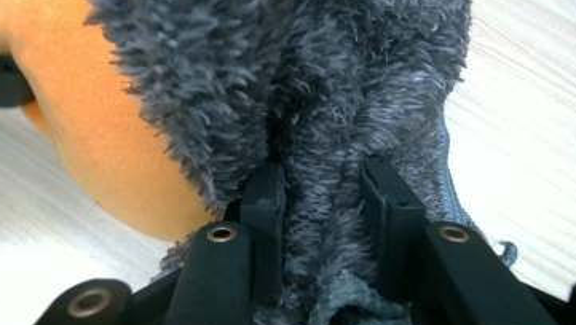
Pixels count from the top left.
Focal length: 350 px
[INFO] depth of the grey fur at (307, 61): 3 inches
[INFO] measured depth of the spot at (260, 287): 3 inches
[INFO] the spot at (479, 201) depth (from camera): 8 inches
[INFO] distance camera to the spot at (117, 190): 4 inches
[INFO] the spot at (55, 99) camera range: 3 inches
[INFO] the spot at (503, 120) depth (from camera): 8 inches
